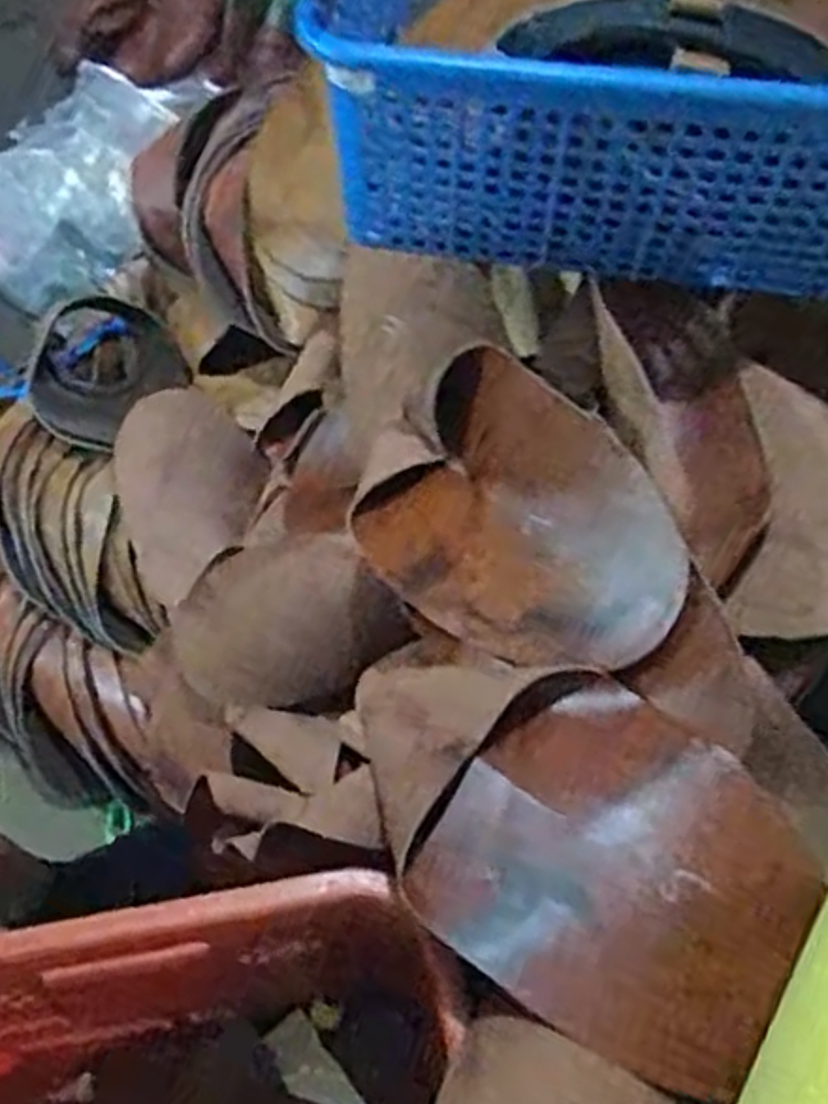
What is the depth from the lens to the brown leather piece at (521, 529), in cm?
65.3
